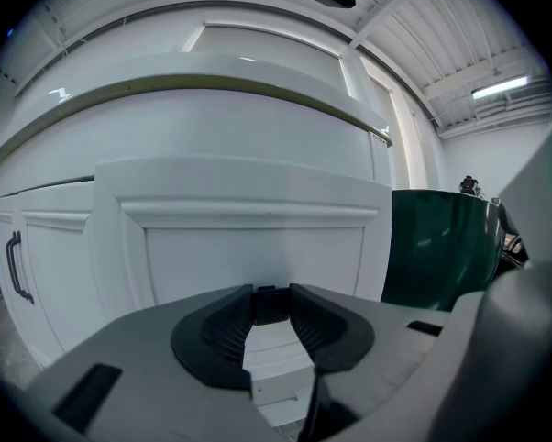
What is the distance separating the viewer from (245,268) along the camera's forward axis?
105 millimetres

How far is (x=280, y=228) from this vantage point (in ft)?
0.356

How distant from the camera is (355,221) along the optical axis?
126 millimetres

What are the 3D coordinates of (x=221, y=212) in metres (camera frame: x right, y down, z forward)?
(-0.039, -0.006, 0.095)

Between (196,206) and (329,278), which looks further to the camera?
(329,278)

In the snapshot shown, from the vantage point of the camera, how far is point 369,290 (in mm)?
144

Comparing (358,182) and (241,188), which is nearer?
(241,188)

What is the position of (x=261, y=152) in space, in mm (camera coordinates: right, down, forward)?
(-12, -61, 116)

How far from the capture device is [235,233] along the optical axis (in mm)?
101

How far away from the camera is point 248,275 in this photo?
0.105m

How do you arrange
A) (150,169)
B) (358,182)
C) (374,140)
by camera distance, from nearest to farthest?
(150,169) < (358,182) < (374,140)

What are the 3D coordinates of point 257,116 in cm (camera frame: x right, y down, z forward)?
(-1.9, -10.9, 12.4)

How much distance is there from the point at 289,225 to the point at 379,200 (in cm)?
10.7

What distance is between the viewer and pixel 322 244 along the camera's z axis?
0.121 m

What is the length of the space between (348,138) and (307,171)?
110mm

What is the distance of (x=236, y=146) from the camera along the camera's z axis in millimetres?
115

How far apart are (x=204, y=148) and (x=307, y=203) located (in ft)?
0.329

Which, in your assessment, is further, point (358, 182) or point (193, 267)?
point (358, 182)

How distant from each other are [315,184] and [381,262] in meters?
0.132

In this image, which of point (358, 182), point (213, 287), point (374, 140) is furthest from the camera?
point (374, 140)

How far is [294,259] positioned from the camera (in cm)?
11.5

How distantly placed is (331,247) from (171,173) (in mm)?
145

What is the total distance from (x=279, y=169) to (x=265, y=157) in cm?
2.7
